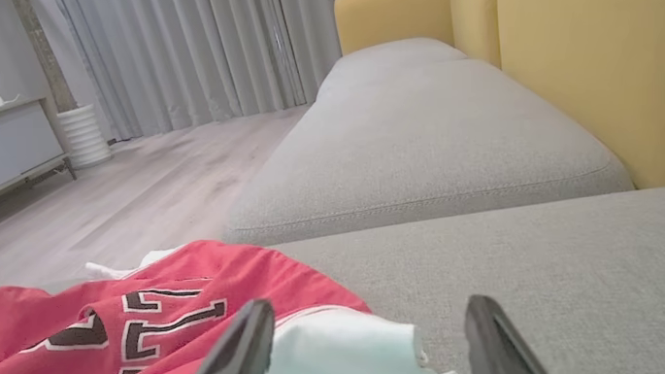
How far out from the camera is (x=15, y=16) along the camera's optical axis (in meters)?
3.298

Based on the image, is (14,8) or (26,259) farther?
(14,8)

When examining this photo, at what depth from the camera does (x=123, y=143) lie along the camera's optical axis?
3977 mm

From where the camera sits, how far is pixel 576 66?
0.816m

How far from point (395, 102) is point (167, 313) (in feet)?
2.604

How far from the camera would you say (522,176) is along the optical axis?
577mm

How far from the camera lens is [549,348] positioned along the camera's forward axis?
22.8 cm

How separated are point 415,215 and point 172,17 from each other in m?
3.611

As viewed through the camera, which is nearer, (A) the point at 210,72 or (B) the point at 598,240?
(B) the point at 598,240

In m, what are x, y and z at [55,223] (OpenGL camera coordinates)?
(-1.217, -0.167, -2.174)

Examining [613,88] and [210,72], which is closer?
[613,88]

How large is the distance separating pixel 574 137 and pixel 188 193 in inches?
70.15

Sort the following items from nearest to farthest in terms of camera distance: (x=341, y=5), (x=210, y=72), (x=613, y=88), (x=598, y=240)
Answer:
(x=598, y=240) < (x=613, y=88) < (x=341, y=5) < (x=210, y=72)

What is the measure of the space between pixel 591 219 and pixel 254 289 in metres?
0.263

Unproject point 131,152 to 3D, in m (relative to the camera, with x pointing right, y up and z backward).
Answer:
(-1.367, 0.224, -3.443)

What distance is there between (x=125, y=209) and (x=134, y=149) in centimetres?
155.2

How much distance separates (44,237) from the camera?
2013 mm

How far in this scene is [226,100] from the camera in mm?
3897

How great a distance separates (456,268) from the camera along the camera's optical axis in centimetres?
32.3

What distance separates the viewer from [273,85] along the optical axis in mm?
3799

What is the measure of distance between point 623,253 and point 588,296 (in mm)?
63

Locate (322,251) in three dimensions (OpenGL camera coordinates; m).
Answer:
(-0.008, -0.055, -0.407)

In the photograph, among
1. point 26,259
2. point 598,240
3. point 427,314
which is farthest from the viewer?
point 26,259
